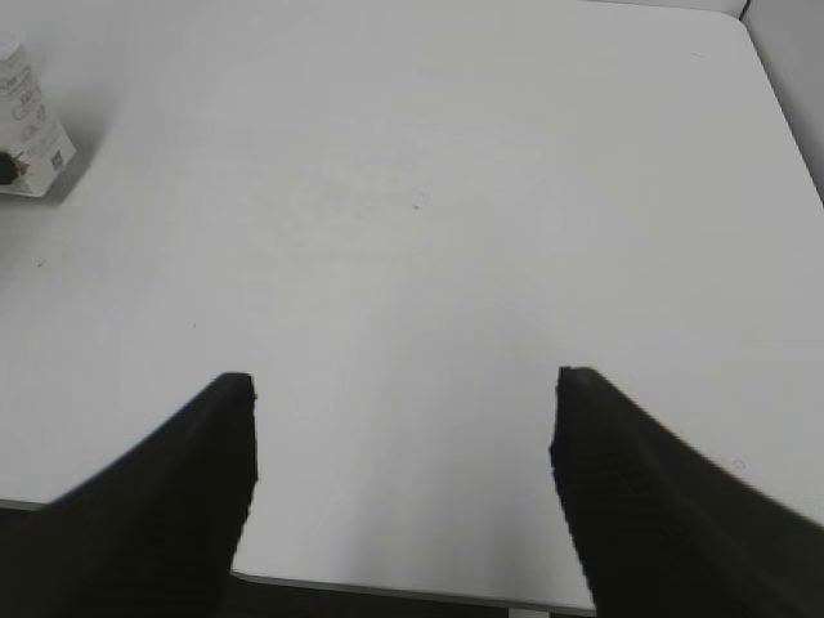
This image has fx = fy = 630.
> How far away along the pointing direction is the bottle @ x=28, y=122 from the gripper fingertips? Measure in m. Format: JSON
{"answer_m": 0.307}
> Which way is the bottle @ x=28, y=122 from the gripper, left or right? Format: JSON
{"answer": "left"}
